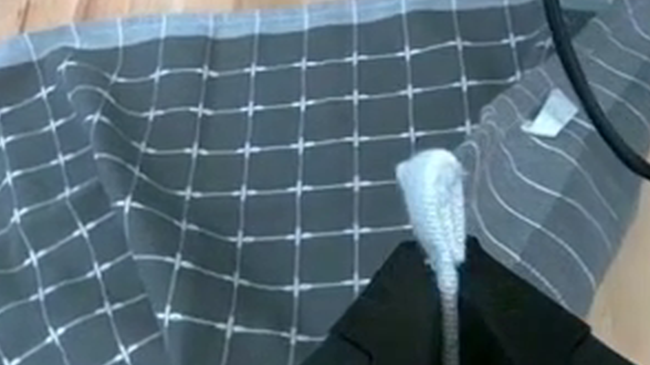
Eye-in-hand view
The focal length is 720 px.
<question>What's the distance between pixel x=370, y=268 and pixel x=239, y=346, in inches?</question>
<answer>3.4 inches</answer>
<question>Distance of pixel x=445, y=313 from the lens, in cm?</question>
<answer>8.6 centimeters</answer>
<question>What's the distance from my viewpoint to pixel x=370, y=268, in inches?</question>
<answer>16.5 inches</answer>
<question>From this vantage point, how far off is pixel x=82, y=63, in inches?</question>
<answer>20.5 inches</answer>
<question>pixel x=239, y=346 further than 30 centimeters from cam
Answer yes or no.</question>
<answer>yes</answer>
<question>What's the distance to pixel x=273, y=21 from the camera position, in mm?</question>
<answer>506 millimeters</answer>
